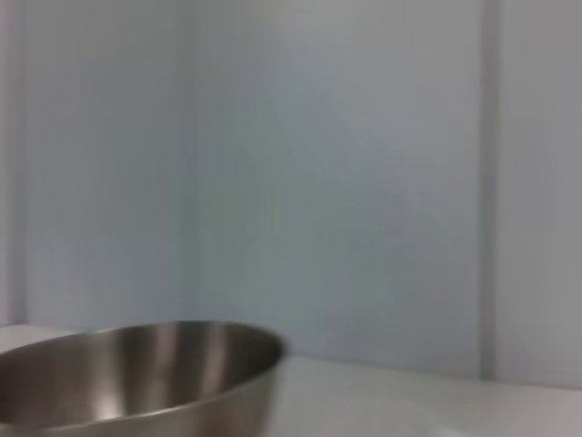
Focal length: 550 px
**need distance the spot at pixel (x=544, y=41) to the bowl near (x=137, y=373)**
467 mm

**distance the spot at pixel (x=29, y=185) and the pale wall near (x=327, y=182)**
577 mm

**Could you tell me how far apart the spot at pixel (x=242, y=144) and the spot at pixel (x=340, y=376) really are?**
311 mm

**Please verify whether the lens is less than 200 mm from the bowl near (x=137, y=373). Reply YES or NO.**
NO

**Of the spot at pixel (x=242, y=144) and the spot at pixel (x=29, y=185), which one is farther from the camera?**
the spot at pixel (x=29, y=185)

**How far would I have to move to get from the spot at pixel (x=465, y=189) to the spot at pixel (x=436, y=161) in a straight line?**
42 mm

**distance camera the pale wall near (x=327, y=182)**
644 mm

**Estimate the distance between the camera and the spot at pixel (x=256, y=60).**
686 mm

